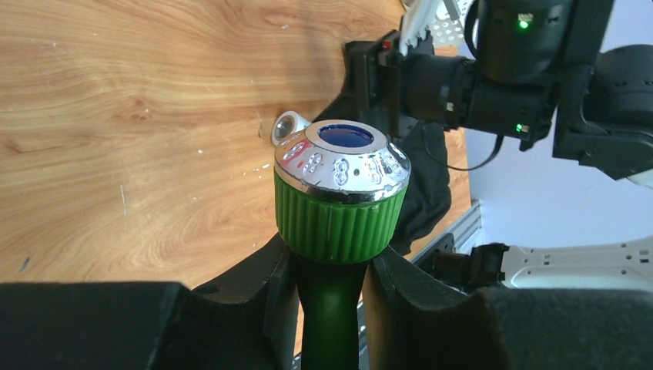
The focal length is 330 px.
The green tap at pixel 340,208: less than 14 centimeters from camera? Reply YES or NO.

YES

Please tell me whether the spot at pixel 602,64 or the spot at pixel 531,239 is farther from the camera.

the spot at pixel 531,239

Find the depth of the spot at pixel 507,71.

22.2 centimeters

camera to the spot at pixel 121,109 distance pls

23.5 centimeters

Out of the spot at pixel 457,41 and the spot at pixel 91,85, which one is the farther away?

the spot at pixel 457,41

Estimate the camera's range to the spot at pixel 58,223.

20.9 centimeters

